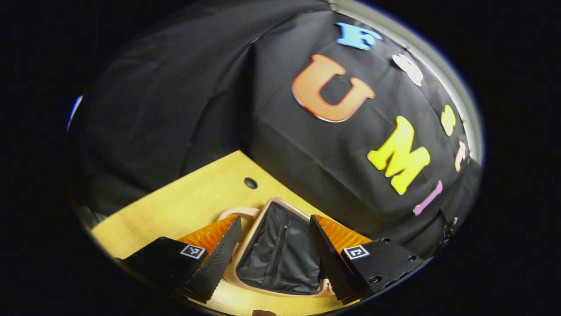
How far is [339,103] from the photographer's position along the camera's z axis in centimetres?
46.4

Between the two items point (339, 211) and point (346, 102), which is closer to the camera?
point (346, 102)

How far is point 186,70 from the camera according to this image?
33.1 centimetres

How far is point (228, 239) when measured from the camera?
0.091 m

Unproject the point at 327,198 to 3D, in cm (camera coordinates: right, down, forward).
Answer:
(21.4, 19.0, 58.4)

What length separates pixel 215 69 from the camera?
0.406 metres

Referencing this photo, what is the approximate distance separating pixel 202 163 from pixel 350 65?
34.93 inches

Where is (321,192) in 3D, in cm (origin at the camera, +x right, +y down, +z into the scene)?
(18.5, 15.5, 58.0)

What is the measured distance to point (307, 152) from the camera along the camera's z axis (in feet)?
1.769

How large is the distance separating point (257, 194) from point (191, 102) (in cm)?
49.8

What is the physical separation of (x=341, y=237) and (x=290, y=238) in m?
0.269

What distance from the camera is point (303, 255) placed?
0.884 ft

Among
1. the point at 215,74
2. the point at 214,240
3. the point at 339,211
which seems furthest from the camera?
the point at 339,211

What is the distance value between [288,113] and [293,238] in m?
0.472

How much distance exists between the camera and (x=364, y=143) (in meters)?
0.485

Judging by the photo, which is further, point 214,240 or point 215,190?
point 215,190

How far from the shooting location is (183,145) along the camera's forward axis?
1.863 feet

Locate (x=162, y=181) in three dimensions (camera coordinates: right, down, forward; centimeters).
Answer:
(-67.2, 13.8, 58.9)

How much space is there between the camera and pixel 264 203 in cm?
42.2

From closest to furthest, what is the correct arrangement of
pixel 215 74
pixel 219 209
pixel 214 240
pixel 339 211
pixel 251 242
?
pixel 214 240, pixel 251 242, pixel 219 209, pixel 215 74, pixel 339 211

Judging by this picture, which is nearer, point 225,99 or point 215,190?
point 215,190

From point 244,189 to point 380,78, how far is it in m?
0.761

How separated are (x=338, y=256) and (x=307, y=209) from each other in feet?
1.754
